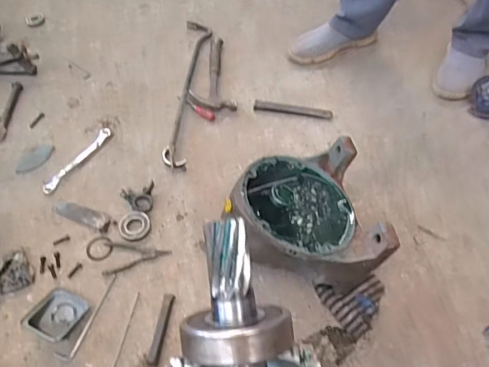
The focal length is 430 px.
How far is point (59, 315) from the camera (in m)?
0.81
